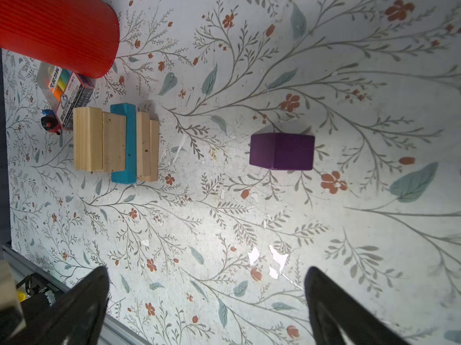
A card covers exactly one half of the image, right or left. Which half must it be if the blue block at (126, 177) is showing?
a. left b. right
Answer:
b
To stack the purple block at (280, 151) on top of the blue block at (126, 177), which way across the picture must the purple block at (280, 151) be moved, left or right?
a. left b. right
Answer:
a
